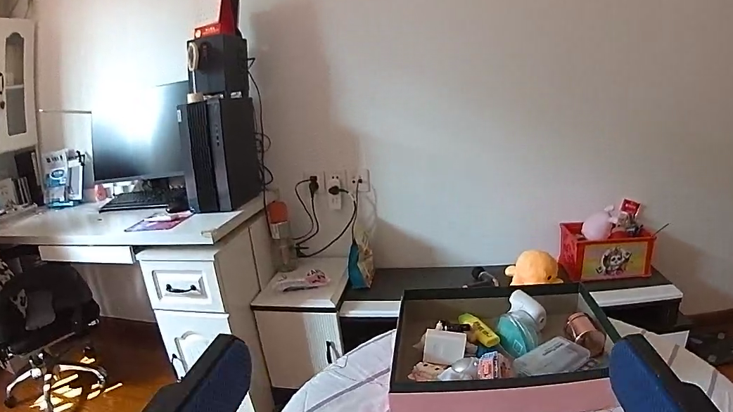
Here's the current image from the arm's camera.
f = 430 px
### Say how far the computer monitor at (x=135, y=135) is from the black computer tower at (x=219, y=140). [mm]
531 millimeters

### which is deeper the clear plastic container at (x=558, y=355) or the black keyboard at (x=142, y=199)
The black keyboard lies farther out.

